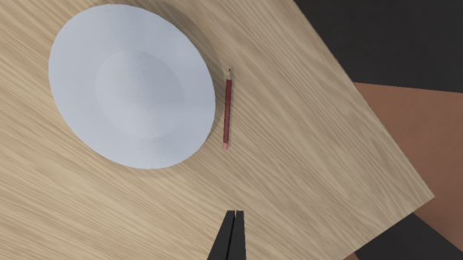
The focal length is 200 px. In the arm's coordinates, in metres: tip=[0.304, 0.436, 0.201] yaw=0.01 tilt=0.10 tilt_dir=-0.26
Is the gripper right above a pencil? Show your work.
Pencil: at (227, 110)
Spot straight below the gripper: (234, 123)
Offset right in the image ≈ -0.010 m
Offset up in the image ≈ 0.023 m
Image right, in the arm's axes = (cos(yaw), sin(yaw)) = (cos(0.01), sin(0.01)) = (1.000, 0.010)
Image up, in the arm's axes = (-sin(yaw), cos(yaw)) = (-0.010, 1.000)
Move = offset right × image right + offset up × image up = -0.010 × (1.000, 0.010) + 0.023 × (-0.010, 1.000) = (-0.010, 0.023) m
New position = tip + move = (0.304, 0.436) + (-0.010, 0.023) = (0.294, 0.459) m
Length of the move = √((-0.010)² + 0.023²) = 0.025 m
Lined up (within 0.02 m)? 0.025 ≥ 0.02, so no
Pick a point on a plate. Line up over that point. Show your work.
Plate: at (132, 86)
Spot straight below the gripper: (234, 123)
Offset right in the image ≈ -0.145 m
Offset up in the image ≈ 0.058 m
Image right, in the arm's axes = (cos(yaw), sin(yaw)) = (cos(0.01), sin(0.01)) = (1.000, 0.010)
Image up, in the arm's axes = (-sin(yaw), cos(yaw)) = (-0.010, 1.000)
Move = offset right × image right + offset up × image up = -0.145 × (1.000, 0.010) + 0.058 × (-0.010, 1.000) = (-0.146, 0.057) m
New position = tip + move = (0.304, 0.436) + (-0.146, 0.057) = (0.158, 0.493) m
Length of the move = √((-0.146)² + 0.057²) = 0.157 m
Lined up before the move (within 0.02 m)? 0.157 ≥ 0.02, so no
